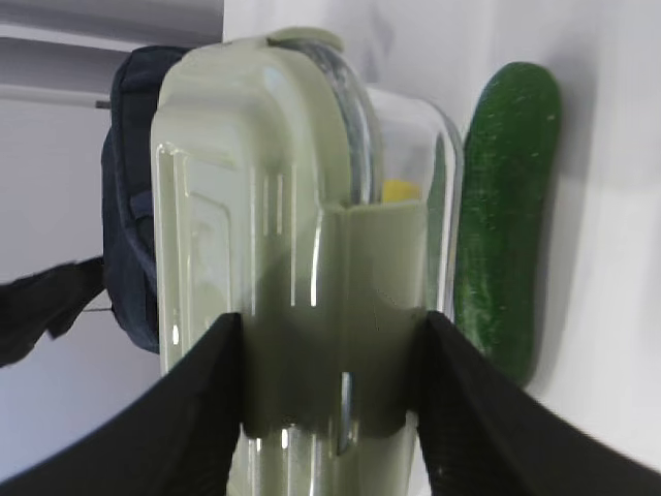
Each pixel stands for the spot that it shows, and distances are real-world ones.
what is distance between point (x=186, y=458) and point (x=474, y=219)
Answer: approx 20.2 centimetres
how far apart point (x=196, y=401) and point (x=461, y=359)
Answer: It's about 4.6 centimetres.
How far into the scene is point (x=319, y=372), counting from the camera?
Answer: About 9.7 centimetres from the camera.
Please verify whether the lens is less than 70 centimetres from point (x=541, y=384).
Answer: yep
Would point (x=186, y=458) be more than 5 centimetres from the camera in this shot?
Answer: yep
What distance is point (x=461, y=359) from the camera at?
Answer: It's roughly 9.2 centimetres from the lens.
Estimate the real-world distance between point (x=541, y=384) and point (x=319, y=372).
Answer: That's roughly 20.8 centimetres.
